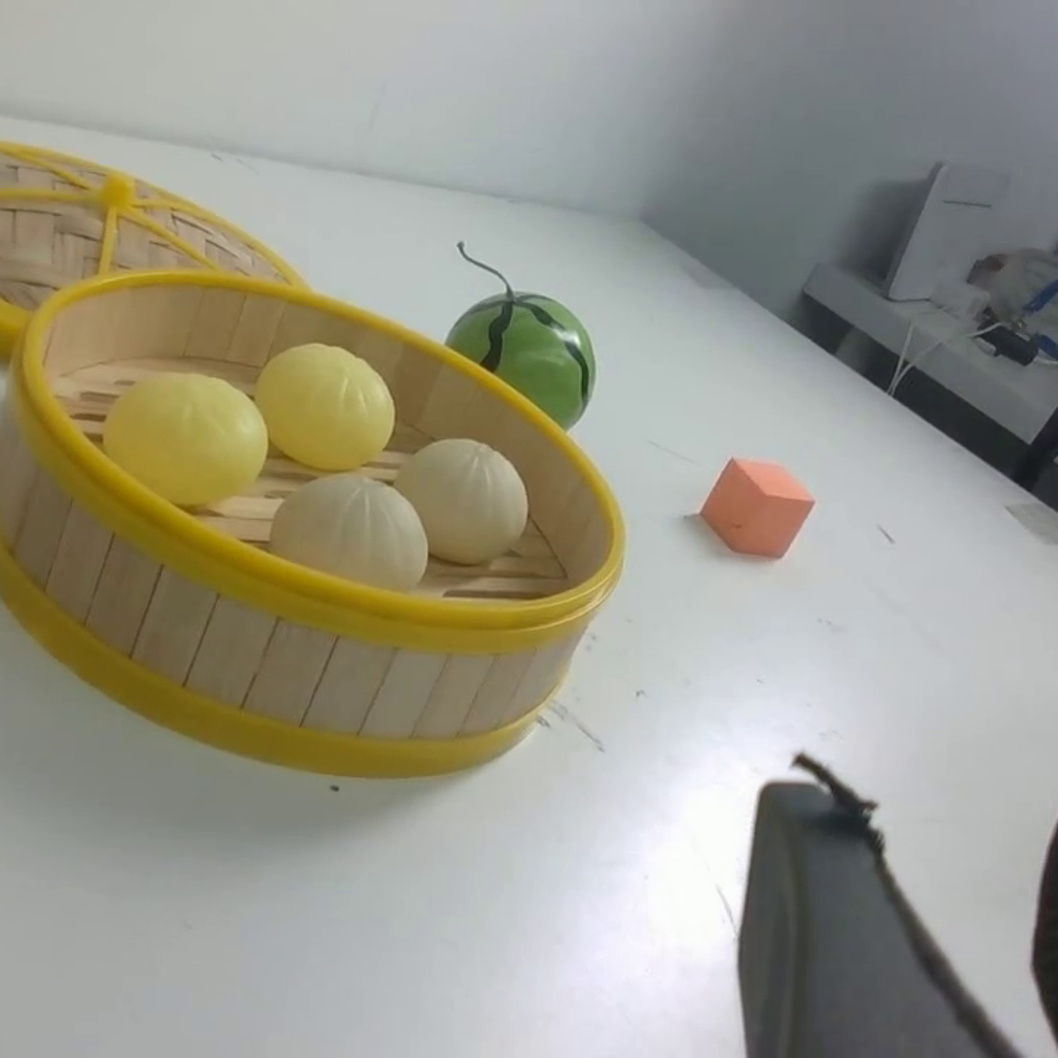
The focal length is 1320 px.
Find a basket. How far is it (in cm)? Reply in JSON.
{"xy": [340, 678], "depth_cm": 39.6}
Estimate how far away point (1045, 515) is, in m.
0.939
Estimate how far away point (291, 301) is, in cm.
55.3
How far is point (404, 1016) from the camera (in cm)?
35.0
